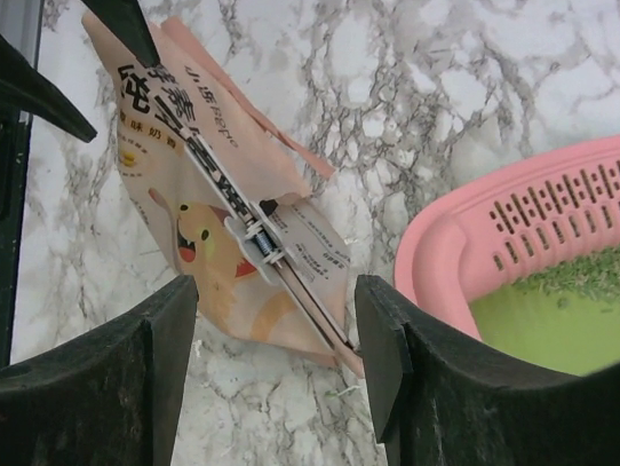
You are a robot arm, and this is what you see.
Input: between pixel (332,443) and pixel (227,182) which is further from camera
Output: Pixel (332,443).
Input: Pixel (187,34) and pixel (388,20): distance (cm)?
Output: Roughly 24.4 cm.
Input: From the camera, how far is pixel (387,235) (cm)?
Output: Roughly 41.2 cm.
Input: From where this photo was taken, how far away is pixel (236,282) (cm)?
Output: Roughly 30.0 cm.
